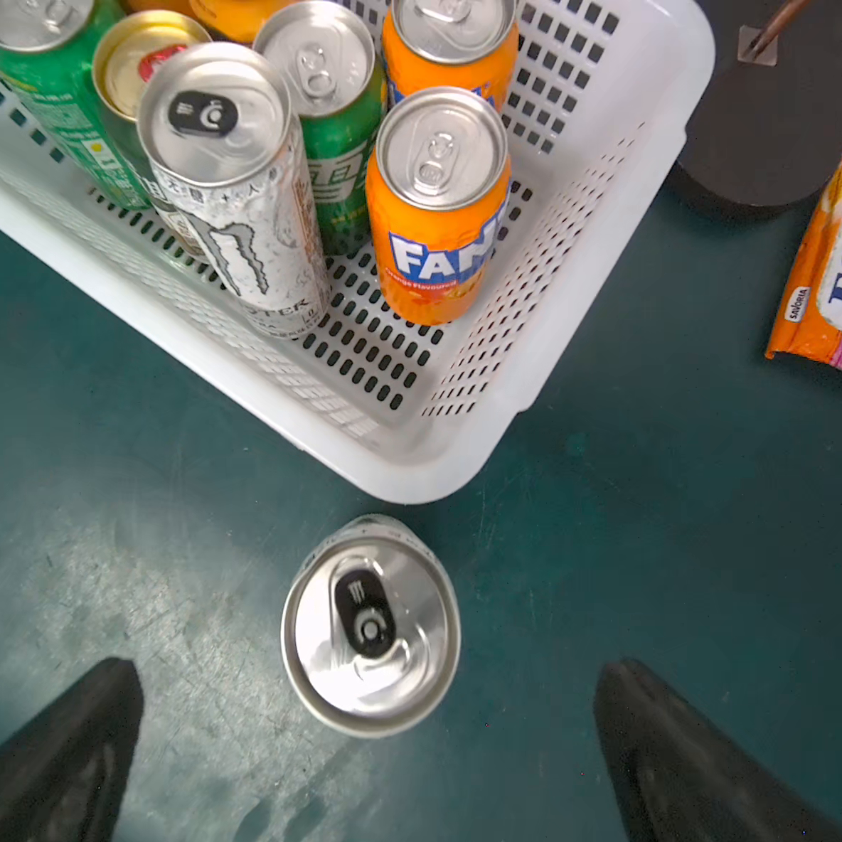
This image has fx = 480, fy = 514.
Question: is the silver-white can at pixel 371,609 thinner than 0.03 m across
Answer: no

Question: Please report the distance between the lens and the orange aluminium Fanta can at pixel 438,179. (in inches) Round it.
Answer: about 8 in

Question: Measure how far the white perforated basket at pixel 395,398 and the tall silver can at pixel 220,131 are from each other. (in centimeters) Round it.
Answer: about 18 cm

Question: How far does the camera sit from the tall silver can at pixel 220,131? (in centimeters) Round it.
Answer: about 17 cm

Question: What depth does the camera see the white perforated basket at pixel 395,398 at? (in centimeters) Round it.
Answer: about 31 cm

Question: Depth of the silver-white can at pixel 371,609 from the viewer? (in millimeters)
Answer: about 146 mm

